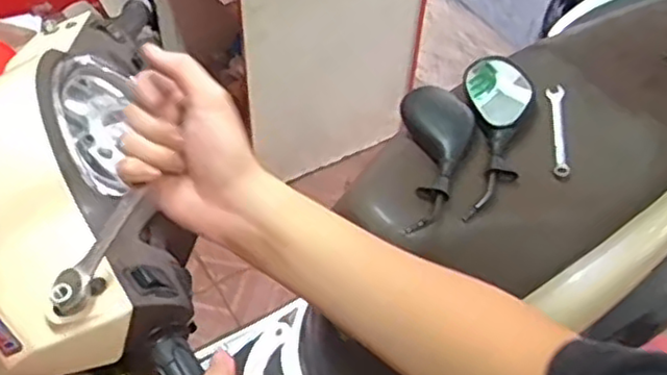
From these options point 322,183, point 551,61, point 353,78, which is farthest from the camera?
point 322,183

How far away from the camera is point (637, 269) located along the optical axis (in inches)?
41.05

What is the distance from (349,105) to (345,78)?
93 mm

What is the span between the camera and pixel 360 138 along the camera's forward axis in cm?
202.2

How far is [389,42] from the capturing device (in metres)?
1.831

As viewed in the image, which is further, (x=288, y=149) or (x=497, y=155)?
(x=288, y=149)

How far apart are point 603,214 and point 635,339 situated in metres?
0.271

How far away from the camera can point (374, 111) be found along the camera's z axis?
197.5cm

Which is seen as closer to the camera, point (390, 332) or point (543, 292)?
point (390, 332)

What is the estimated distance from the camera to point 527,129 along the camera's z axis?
95.4 centimetres

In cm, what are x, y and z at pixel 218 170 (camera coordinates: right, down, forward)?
(-7.4, -1.1, 45.0)

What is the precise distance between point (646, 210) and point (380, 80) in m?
1.028

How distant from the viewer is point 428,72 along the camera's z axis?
2.357m

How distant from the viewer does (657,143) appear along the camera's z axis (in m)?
0.968

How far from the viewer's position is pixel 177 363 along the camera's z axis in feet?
1.555

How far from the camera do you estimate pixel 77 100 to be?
0.614 meters

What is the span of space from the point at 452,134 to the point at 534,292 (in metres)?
0.281

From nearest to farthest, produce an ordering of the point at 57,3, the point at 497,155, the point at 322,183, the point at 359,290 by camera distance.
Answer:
the point at 359,290 → the point at 497,155 → the point at 322,183 → the point at 57,3

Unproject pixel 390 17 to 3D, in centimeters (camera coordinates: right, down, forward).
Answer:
(14.4, -43.3, 178.9)

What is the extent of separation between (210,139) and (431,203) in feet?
1.636

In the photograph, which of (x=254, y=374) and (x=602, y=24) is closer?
(x=602, y=24)

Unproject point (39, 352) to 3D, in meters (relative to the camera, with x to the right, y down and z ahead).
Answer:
(-0.200, 0.112, 0.477)

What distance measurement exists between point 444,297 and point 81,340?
0.243m
